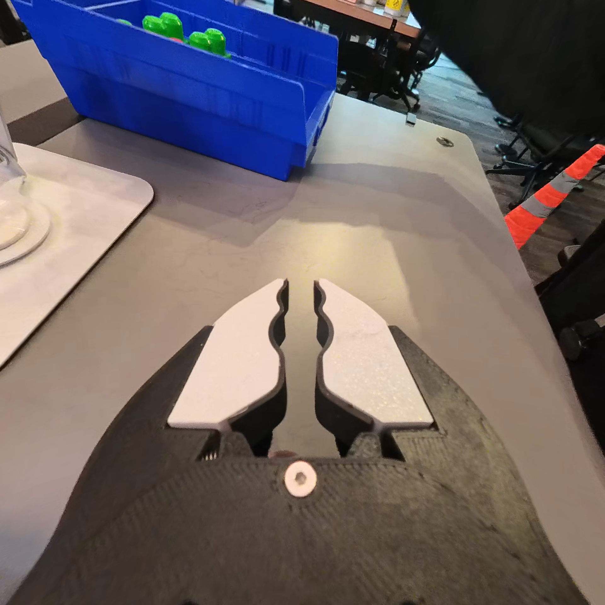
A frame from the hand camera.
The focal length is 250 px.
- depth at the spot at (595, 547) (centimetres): 16
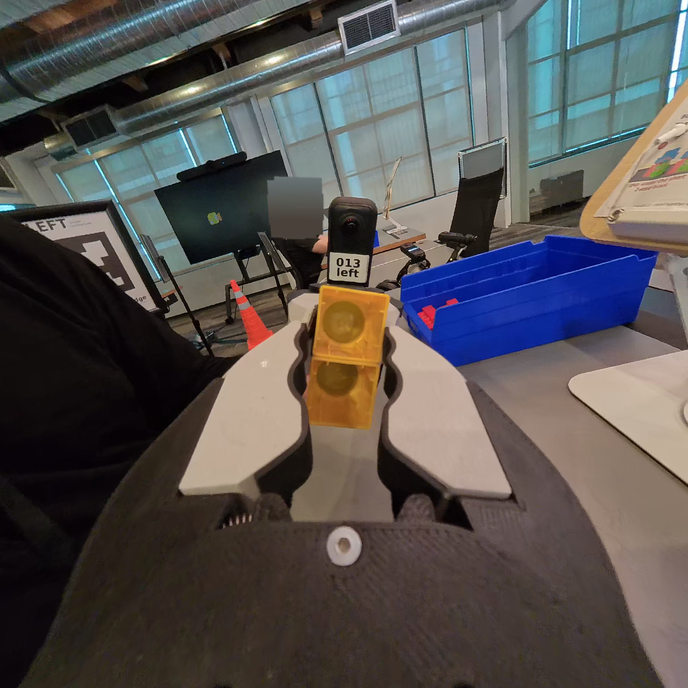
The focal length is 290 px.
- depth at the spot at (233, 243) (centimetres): 387
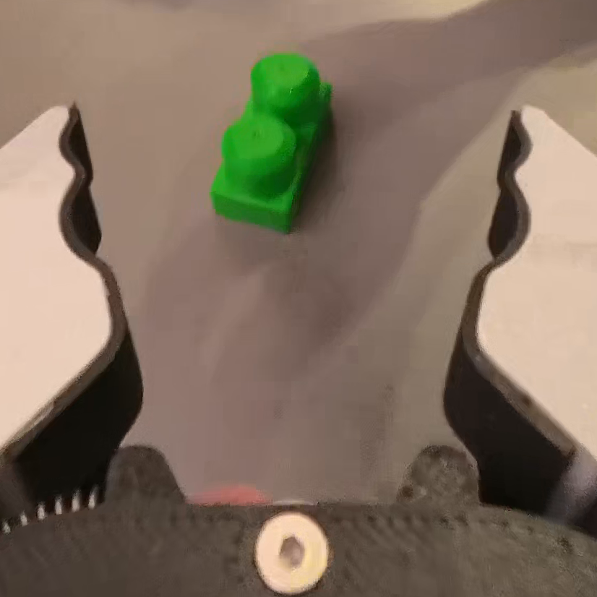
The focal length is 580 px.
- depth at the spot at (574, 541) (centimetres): 6
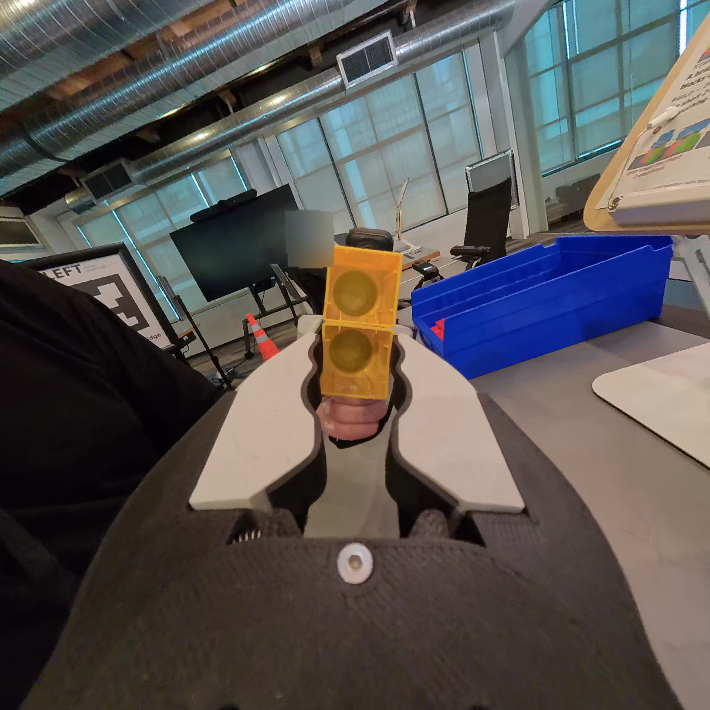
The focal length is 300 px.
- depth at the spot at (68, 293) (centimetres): 32
